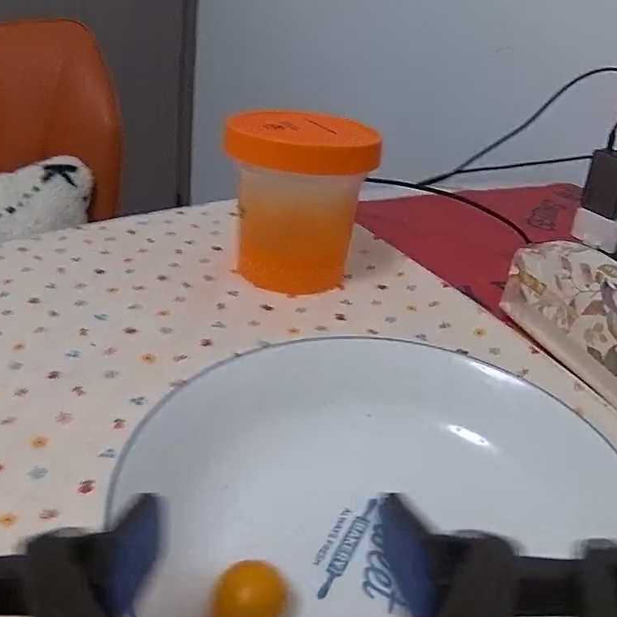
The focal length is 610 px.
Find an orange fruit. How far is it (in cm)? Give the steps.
Location: (249, 600)
Edges: (212, 600), (287, 600)
Apparent size = 287 − 212 = 75 px
True size ≈ 2.4 cm
Depth = focal length × true size ÷ apparent size = 610 × 2.4 ÷ 75 = 19.5 cm
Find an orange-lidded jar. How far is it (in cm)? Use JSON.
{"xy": [303, 165], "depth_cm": 34.5}
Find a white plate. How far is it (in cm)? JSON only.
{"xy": [262, 456], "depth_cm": 25.5}
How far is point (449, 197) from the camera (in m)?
0.605
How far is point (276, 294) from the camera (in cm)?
40.0
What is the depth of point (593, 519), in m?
0.219
